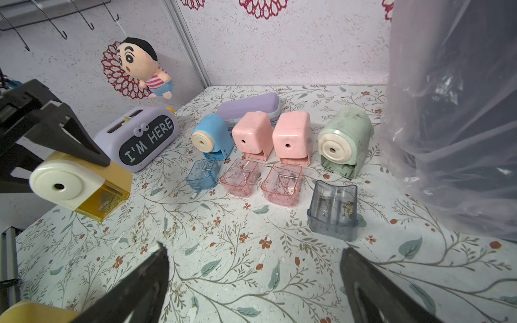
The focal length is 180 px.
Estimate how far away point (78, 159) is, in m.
0.207
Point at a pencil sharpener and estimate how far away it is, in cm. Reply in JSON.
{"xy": [210, 137], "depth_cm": 36.0}
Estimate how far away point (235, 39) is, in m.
0.625
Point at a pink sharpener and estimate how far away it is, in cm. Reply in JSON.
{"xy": [291, 133], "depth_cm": 28.1}
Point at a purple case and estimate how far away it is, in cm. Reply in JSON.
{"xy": [232, 110], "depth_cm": 46.5}
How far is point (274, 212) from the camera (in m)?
0.286
